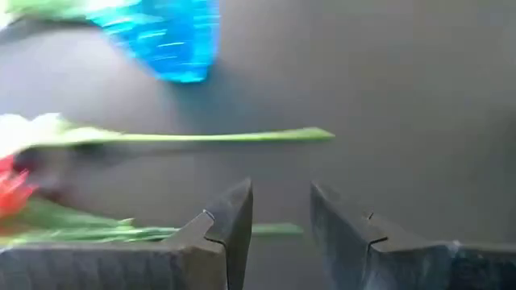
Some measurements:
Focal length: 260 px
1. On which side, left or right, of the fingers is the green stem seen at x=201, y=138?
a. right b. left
b
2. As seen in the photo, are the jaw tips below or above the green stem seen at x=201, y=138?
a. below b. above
a
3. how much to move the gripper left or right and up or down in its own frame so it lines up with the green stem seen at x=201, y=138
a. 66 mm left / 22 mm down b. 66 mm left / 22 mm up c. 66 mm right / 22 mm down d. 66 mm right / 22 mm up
a
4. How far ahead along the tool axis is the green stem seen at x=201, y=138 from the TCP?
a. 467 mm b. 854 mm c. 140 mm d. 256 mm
c
